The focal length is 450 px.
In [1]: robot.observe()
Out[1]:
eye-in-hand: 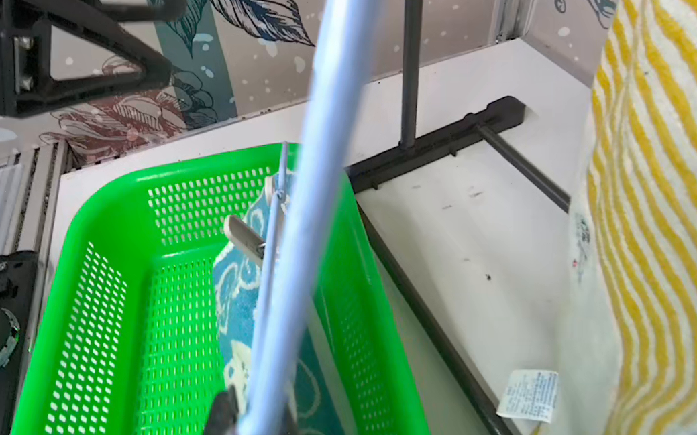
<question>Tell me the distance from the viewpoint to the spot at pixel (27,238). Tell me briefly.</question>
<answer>Roughly 0.502 meters from the viewpoint.</answer>
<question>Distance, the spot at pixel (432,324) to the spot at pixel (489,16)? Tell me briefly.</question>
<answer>0.535 meters</answer>
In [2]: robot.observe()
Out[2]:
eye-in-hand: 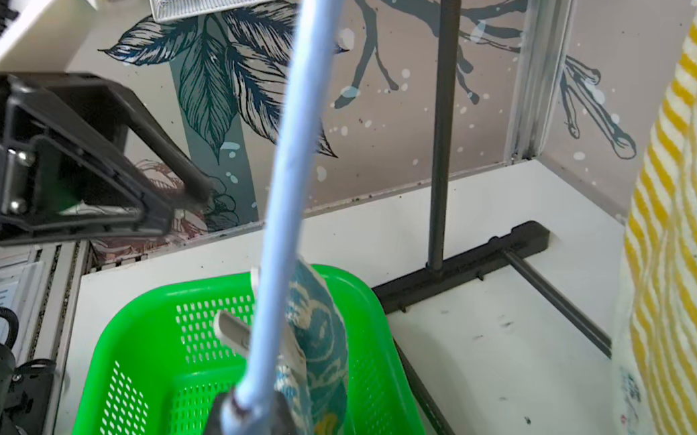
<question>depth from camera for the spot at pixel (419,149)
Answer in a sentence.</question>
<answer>The depth is 0.784 meters.</answer>
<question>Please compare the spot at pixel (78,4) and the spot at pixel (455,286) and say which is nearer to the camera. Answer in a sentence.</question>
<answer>The spot at pixel (78,4) is the nearer one.</answer>
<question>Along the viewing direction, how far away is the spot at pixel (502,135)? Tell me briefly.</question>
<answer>About 0.827 meters.</answer>
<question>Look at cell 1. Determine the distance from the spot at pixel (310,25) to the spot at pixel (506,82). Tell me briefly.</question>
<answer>About 0.281 meters, straight-line.</answer>
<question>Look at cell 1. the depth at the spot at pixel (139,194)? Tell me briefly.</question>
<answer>Somewhere near 0.431 meters.</answer>
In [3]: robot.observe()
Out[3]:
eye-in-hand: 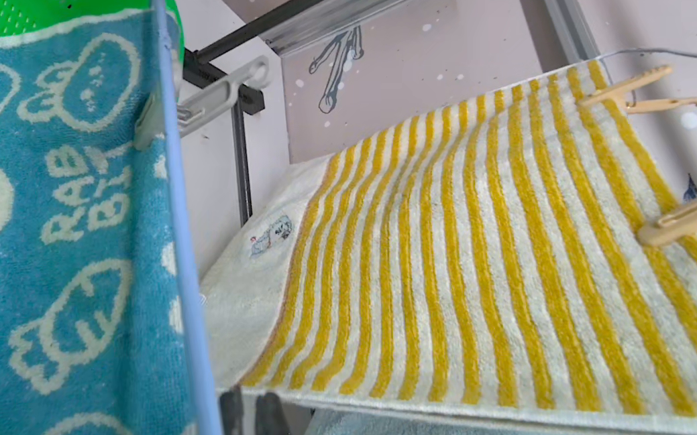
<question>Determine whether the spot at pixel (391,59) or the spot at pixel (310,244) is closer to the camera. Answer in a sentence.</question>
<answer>The spot at pixel (310,244) is the nearer one.</answer>
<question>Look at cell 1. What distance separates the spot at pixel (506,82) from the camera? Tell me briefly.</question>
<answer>0.661 meters, roughly.</answer>
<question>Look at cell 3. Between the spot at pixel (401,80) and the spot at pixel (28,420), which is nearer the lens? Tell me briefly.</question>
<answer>Going with the spot at pixel (28,420).</answer>
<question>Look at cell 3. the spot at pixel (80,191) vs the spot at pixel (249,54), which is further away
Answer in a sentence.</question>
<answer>The spot at pixel (249,54) lies farther out.</answer>
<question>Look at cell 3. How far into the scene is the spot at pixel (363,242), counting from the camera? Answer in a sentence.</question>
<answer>The camera is 0.358 meters from the spot at pixel (363,242).</answer>
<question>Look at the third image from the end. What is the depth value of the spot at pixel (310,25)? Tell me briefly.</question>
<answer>Roughly 0.655 meters from the viewpoint.</answer>
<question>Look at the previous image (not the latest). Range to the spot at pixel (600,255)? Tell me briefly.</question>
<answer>About 0.629 meters.</answer>
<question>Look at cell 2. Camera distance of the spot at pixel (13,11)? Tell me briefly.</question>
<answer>0.168 meters from the camera.</answer>
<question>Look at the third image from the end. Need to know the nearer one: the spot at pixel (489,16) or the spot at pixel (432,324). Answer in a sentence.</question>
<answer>The closer one is the spot at pixel (432,324).</answer>
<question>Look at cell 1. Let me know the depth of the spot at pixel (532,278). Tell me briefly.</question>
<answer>Around 0.472 meters.</answer>
